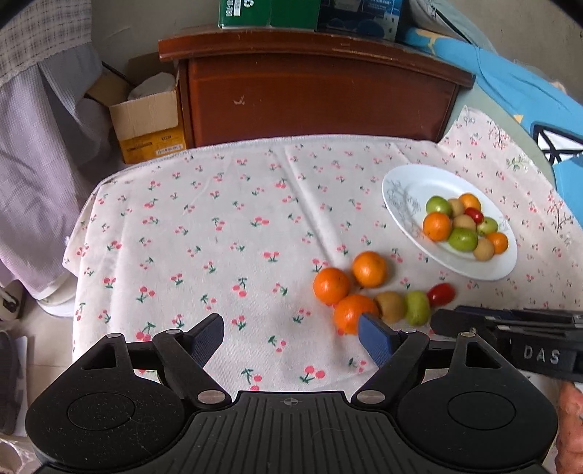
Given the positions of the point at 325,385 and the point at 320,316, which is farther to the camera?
the point at 320,316

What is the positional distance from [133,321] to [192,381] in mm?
158

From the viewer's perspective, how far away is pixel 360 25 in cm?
41.0

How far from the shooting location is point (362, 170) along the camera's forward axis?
0.348 metres

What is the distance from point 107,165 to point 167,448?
539 millimetres

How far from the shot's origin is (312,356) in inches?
7.39

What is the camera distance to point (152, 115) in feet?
1.246

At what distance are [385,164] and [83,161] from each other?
1.633 ft

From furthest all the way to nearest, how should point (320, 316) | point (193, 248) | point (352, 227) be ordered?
point (352, 227) > point (193, 248) > point (320, 316)

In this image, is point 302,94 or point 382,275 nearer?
point 382,275

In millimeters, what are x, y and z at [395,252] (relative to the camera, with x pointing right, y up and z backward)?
(104, 0, -261)

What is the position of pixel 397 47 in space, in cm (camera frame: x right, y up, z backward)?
(14.5, 28.1, -27.6)

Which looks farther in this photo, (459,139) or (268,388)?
(459,139)

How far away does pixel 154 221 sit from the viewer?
25.7 centimetres

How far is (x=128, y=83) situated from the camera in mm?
496

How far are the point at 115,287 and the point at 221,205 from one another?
139 millimetres

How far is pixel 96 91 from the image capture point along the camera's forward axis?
0.333 metres

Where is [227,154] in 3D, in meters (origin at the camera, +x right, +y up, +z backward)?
(-0.086, 0.130, -0.340)

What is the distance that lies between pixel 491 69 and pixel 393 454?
1.737 feet

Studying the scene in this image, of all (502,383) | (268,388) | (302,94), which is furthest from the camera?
(302,94)

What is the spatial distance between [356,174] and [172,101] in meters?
0.327

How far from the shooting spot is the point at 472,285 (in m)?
0.240

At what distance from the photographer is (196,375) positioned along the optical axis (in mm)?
69
